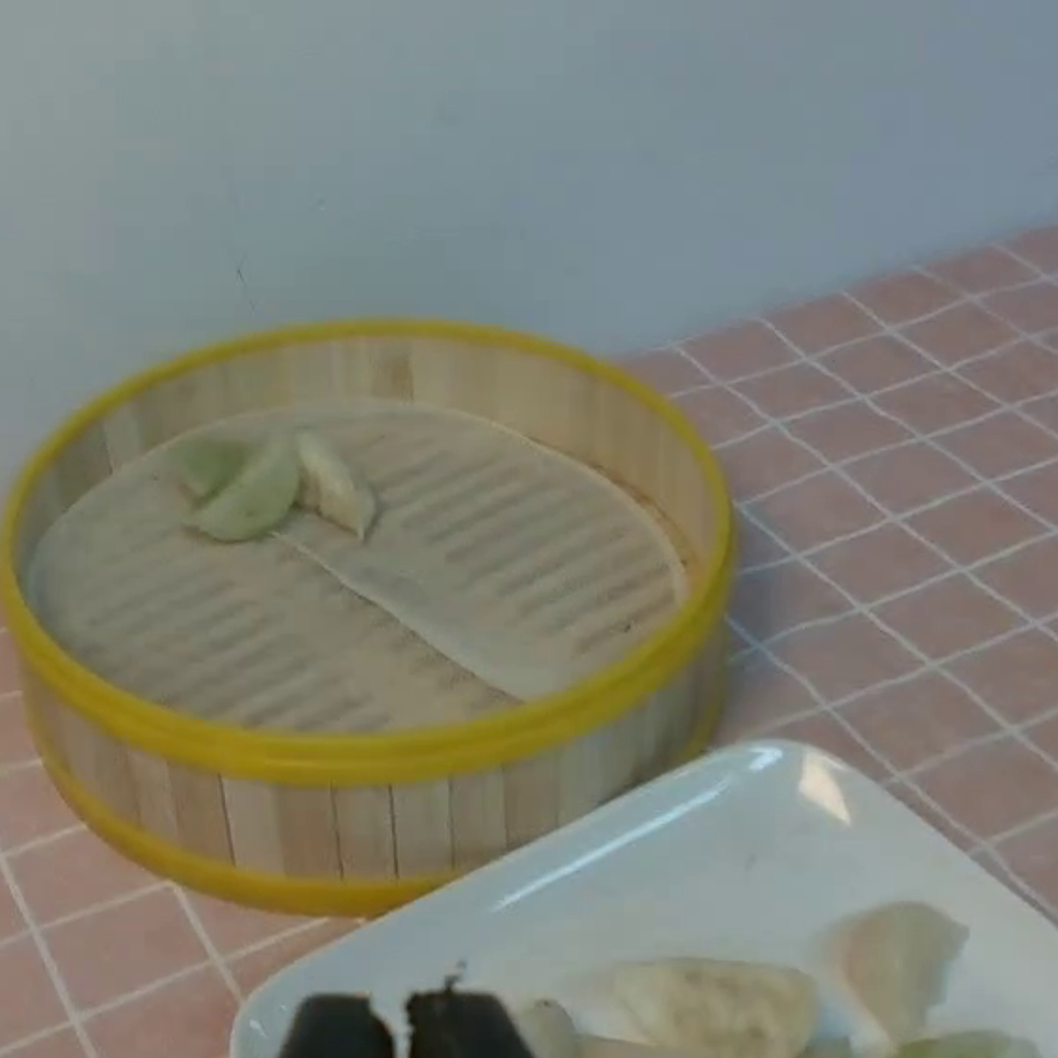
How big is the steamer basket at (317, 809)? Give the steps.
Physical span ≈ 24.6 cm
Edge pixels: (24, 692), (733, 527)
Span in the image = √((733 - 24)² + (692 - 527)²) = 728 px
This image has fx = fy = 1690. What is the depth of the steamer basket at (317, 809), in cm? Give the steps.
Depth = focal length · physical span / span in the image = 1690 · 24.6 / 728 = 57.1 cm
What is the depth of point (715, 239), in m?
0.786
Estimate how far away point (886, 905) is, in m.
0.526
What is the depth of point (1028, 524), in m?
0.689
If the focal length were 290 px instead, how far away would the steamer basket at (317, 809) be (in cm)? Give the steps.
Depth = focal length · physical span / span in the image = 290 · 24.6 / 728 = 9.8 cm
